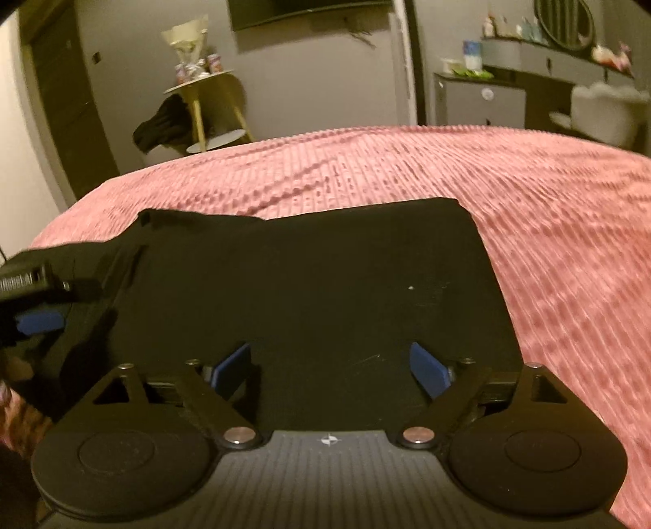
> Find the depth of the bedspread near (x=549, y=211). Roughly is fine.
242 mm
> Guess how far the small gold side table near (x=199, y=122) is from the lens. Roughly is fine.
1338 mm
> From this vantage point, how far off is the spot at (x=498, y=230)? Roughly is fine.
237 mm
> The spot at (x=400, y=336) vs the pants near (x=326, y=277): is the first one nearer the camera?
Yes
